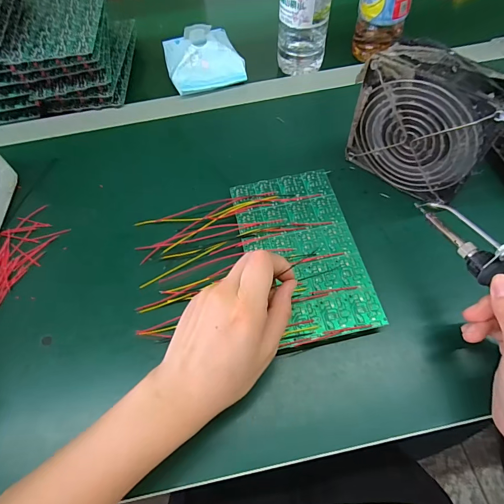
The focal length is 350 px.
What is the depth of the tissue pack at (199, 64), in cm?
46.2
